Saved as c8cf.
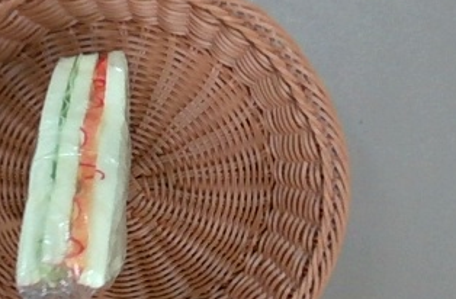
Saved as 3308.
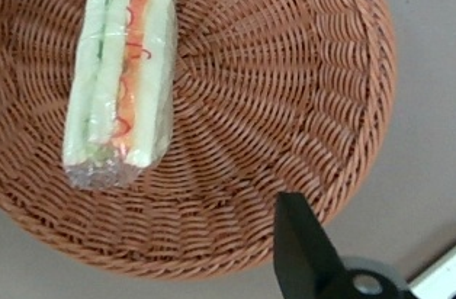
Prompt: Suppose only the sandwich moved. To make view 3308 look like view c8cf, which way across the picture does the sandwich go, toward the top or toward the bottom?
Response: toward the bottom

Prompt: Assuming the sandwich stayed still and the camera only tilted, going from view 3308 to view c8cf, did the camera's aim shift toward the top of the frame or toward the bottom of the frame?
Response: toward the top of the frame

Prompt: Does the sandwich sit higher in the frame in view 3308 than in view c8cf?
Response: yes

